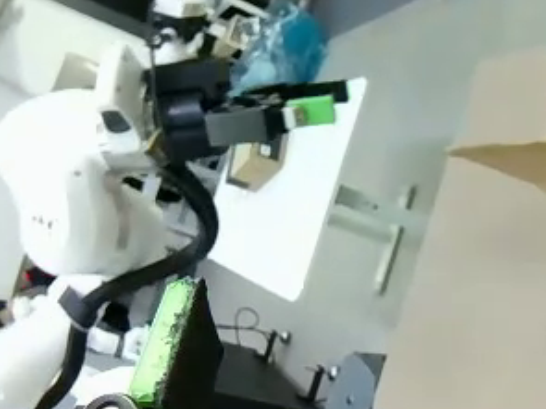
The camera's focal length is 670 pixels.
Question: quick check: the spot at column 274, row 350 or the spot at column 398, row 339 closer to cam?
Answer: the spot at column 398, row 339

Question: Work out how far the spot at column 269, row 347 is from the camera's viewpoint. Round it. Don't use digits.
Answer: three hundred sixty-five centimetres

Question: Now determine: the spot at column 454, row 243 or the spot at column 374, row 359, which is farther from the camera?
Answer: the spot at column 374, row 359

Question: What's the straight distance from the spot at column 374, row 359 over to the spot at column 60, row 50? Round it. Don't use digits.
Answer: four hundred fifty-two centimetres

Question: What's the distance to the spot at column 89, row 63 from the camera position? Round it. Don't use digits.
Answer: five hundred sixty-five centimetres

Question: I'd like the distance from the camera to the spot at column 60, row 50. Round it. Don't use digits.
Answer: five hundred fifty-seven centimetres

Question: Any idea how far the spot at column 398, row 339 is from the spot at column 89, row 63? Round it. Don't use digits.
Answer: five hundred fifteen centimetres

